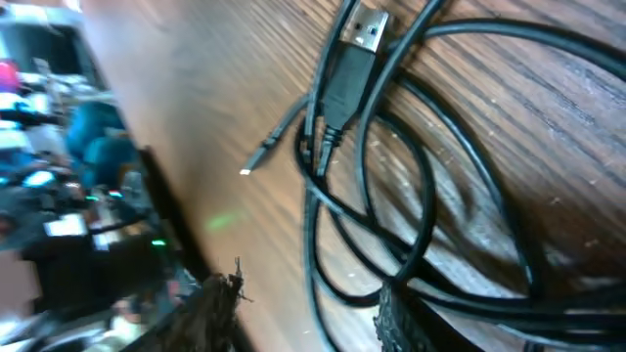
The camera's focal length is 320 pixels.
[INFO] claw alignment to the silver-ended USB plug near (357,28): right 0.017 m / up 0.071 m
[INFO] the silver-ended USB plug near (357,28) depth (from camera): 0.115 m
